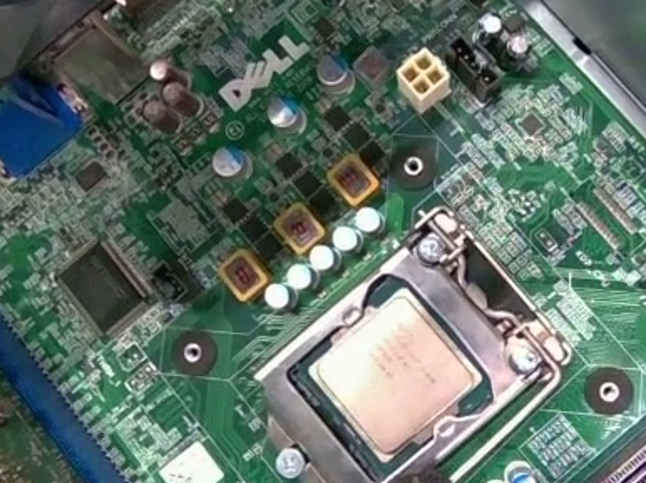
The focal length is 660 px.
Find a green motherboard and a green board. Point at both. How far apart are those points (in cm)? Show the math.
Green motherboard: pixel (169, 204), depth ≈ 17.7 cm
Green board: pixel (553, 183), depth ≈ 17.1 cm
Offset in the image plane ≈ 10.1 cm
Depth offset = 17.7 − 17.1 = 0.6 cm
Straight-line distance = √(offset in the image plane² + depth offset²) = √(10.1² + 0.6²) = 10.1 cm
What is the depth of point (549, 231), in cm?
17.0
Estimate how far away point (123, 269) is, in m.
0.17
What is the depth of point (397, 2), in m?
0.18
